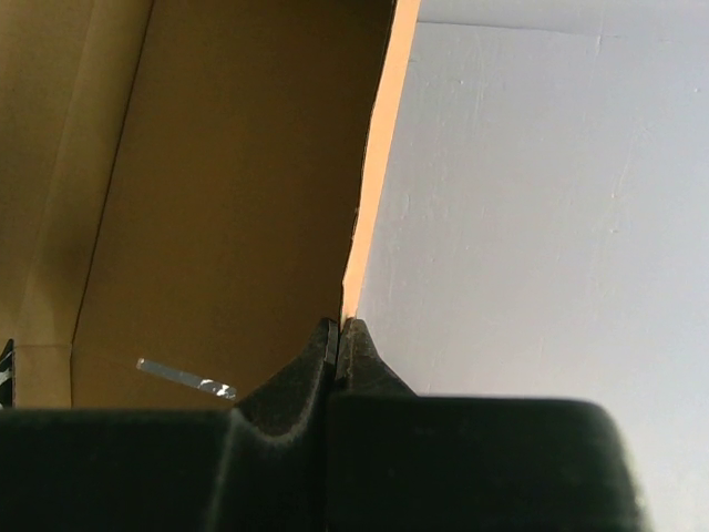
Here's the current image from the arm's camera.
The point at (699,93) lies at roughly 48.8 centimeters from the camera.
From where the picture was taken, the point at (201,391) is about 18.9 centimeters away.
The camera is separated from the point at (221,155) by 19.1 centimeters.
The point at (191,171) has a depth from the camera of 19.5 centimeters.
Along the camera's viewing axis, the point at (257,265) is 18.3 centimeters out.
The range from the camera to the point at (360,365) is 9.9 centimeters.
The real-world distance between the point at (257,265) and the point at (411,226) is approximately 44.7 centimeters.
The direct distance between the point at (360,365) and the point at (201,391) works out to 11.2 centimeters.
